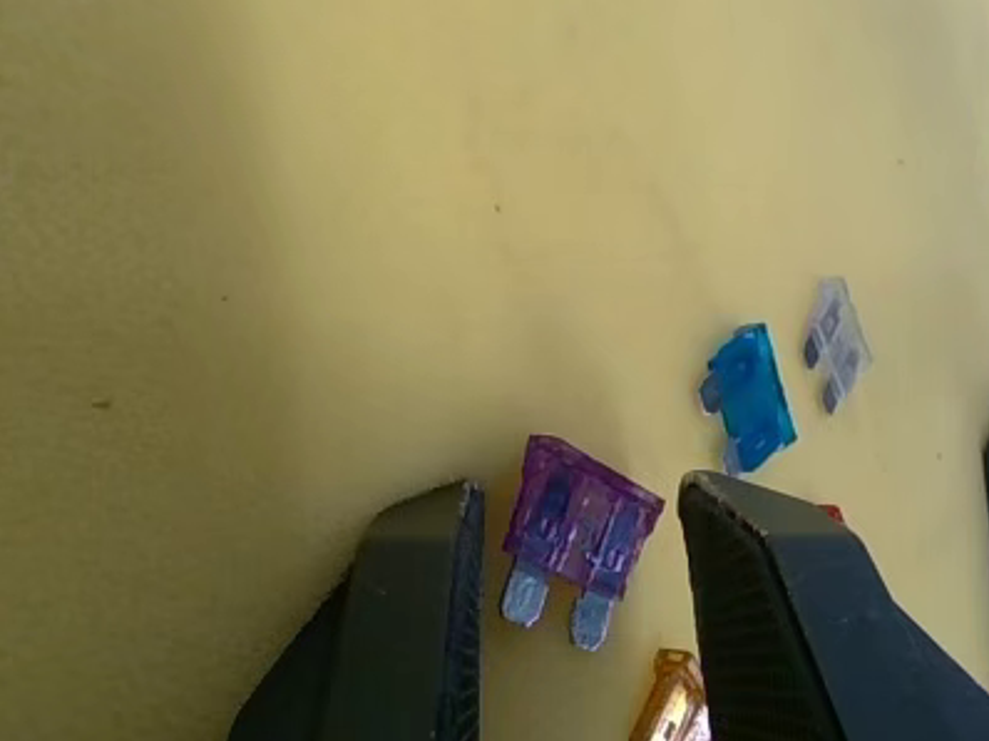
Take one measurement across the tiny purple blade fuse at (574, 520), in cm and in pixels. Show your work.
Actual size ≈ 1.8 cm
Opposite edges: (529, 624), (600, 463)
Size in the image = √((600 − 529)² + (624 − 463)²) = 176 px
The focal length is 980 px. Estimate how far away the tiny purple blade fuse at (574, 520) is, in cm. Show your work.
Distance = focal length × actual size ÷ size in the image = 980 × 1.8 ÷ 176 = 10.0 cm
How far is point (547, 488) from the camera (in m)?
0.099
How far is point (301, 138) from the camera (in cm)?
8.8
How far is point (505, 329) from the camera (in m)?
0.106
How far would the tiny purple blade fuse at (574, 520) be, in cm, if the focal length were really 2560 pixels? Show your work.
Distance = focal length × actual size ÷ size in the image = 2560 × 1.8 ÷ 176 = 26.2 cm
